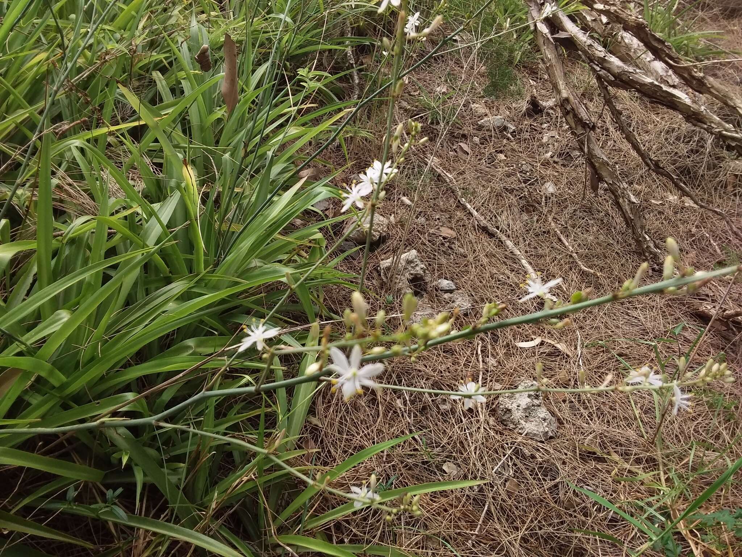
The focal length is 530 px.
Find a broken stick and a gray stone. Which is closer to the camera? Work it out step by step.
Broken stick: pixel (482, 219), depth ≈ 107.7 cm
Gray stone: pixel (526, 413), depth ≈ 79.9 cm
Depths: 79.9 < 107.7
Answer: gray stone
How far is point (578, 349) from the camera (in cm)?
92.9
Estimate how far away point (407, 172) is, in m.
1.13
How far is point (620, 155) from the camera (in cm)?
128.1
